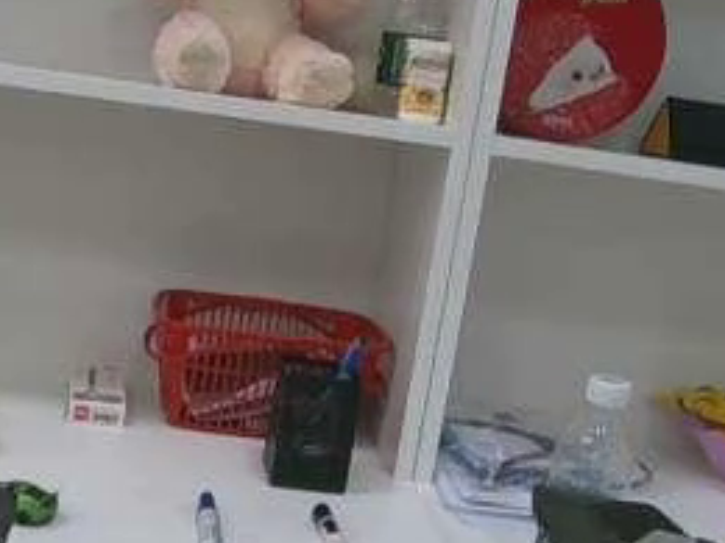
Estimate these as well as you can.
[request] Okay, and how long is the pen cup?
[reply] Taking its longest dimension, the pen cup measures about 0.117 m.
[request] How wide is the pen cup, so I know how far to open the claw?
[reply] The width across the pen cup works out to 0.077 m.
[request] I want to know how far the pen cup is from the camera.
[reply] Looking through the camera, the pen cup is about 1.000 m away.
